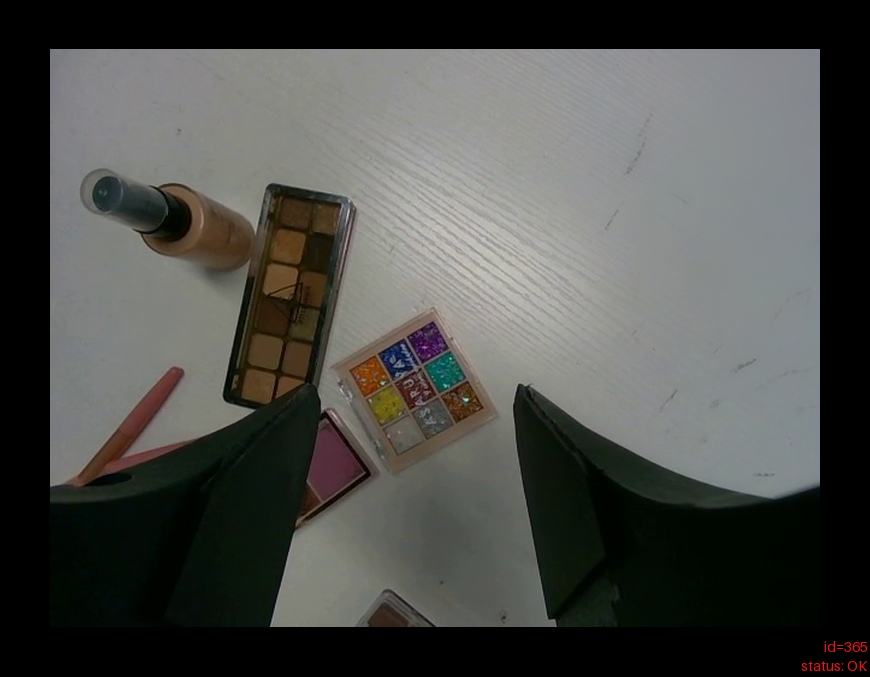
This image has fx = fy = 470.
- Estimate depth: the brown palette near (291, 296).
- Close to 0.272 metres.
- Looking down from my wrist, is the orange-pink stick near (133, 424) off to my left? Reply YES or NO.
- YES
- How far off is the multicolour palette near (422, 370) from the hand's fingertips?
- My estimate: 0.116 metres.
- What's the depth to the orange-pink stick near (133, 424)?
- The orange-pink stick near (133, 424) sits about 0.283 metres away.
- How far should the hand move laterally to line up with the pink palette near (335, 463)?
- Should be 0.051 metres left.
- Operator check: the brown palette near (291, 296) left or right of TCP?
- My answer: left.
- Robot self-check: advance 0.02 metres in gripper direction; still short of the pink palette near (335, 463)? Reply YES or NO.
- YES
